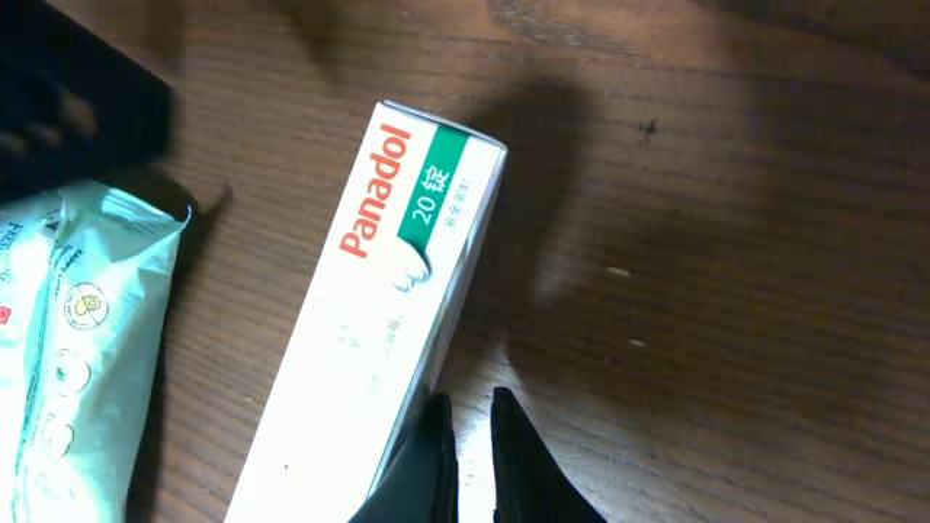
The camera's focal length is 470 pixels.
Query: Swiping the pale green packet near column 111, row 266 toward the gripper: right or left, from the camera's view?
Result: Right
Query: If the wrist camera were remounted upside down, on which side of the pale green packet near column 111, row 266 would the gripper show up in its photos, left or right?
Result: Left
